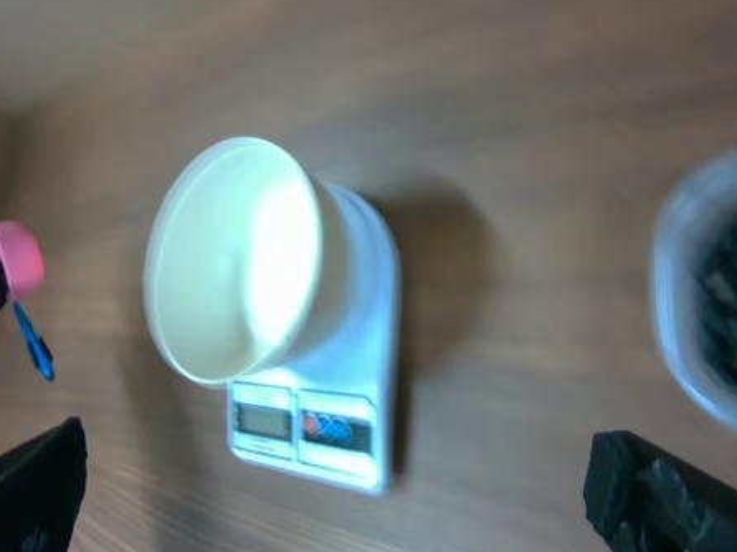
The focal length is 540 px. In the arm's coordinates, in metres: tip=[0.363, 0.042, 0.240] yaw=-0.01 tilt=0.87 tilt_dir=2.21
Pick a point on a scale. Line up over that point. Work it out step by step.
Scale: pixel (311, 407)
Going straight down, the gripper lands at: (612, 407)
Offset right in the image ≈ -0.201 m
Offset up in the image ≈ -0.006 m
Image right, in the arm's axes = (cos(yaw), sin(yaw)) = (cos(-0.01), sin(-0.01)) = (1.000, -0.010)
Image up, in the arm's axes = (-sin(yaw), cos(yaw)) = (0.010, 1.000)
Move = offset right × image right + offset up × image up = -0.201 × (1.000, -0.010) + (-0.006) × (0.010, 1.000) = (-0.201, -0.004) m
Target = tip + move = (0.363, 0.042) + (-0.201, -0.004) = (0.162, 0.038) m
Length of the move = √((-0.201)² + (-0.004)²) = 0.201 m
Lined up before the move (within 0.02 m)? 0.201 ≥ 0.02, so no
